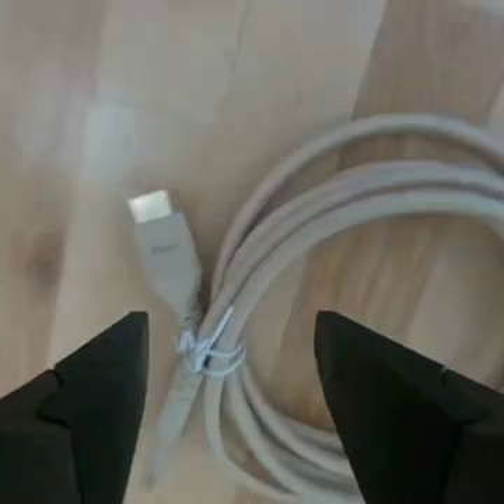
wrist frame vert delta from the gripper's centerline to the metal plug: 1.5 centimeters up.
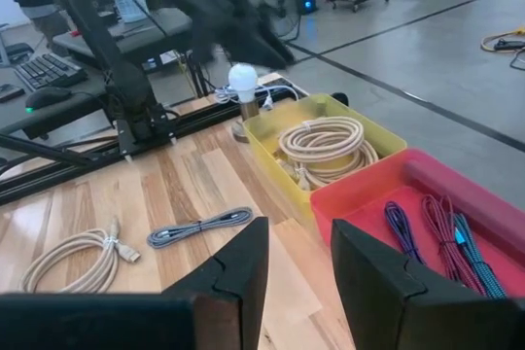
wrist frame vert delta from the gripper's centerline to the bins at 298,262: 20.0 centimeters down.
